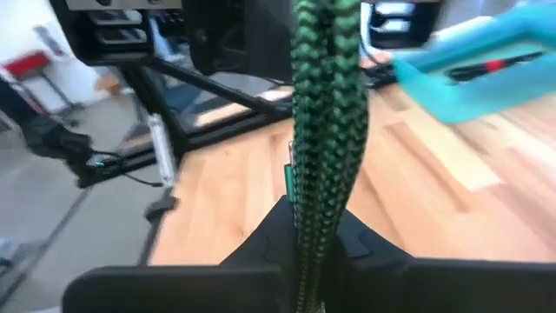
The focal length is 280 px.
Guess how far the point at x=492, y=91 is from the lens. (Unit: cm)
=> 38.6 centimeters
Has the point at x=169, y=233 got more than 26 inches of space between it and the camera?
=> no
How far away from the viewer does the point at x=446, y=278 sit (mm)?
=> 35 millimeters
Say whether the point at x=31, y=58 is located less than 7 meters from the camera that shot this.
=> yes
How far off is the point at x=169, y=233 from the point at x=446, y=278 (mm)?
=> 455 millimeters
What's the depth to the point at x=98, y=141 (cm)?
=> 339.6 centimeters
